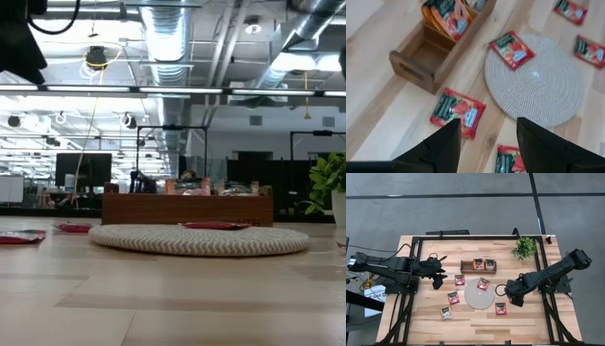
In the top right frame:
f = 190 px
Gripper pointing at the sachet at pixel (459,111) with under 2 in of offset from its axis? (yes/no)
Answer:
No.
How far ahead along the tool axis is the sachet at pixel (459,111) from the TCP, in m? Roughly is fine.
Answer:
0.18
